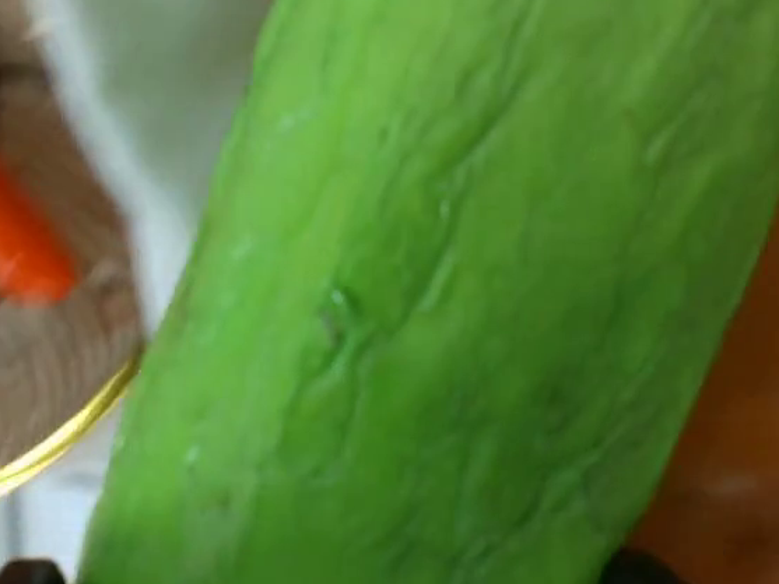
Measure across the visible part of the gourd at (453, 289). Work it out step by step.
Real size ≈ 4.0 cm
Endpoints: (209, 201), (702, 380)
Size in pixels = √((702 - 209)² + (380 - 201)²) = 524 px
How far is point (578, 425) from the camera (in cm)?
9.3
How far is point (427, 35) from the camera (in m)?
0.09
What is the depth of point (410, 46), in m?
0.09
